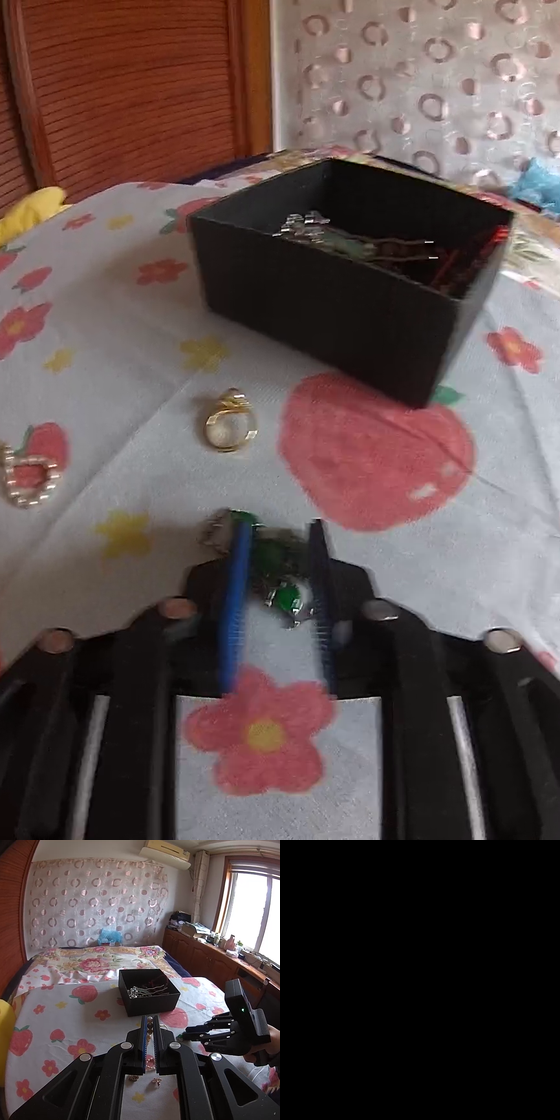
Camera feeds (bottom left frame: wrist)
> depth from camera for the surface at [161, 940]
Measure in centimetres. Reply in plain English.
Looking through the camera, the surface at [161, 940] is about 238.2 centimetres away.
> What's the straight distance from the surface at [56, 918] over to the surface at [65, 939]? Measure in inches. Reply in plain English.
The surface at [56, 918] and the surface at [65, 939] are 14.8 inches apart.
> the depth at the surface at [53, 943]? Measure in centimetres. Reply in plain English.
The surface at [53, 943] is at a depth of 172.8 centimetres.
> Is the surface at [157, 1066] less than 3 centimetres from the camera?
No
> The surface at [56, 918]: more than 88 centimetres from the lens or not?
Yes
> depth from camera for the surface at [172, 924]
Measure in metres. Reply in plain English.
The surface at [172, 924] appears at a camera distance of 2.158 metres.
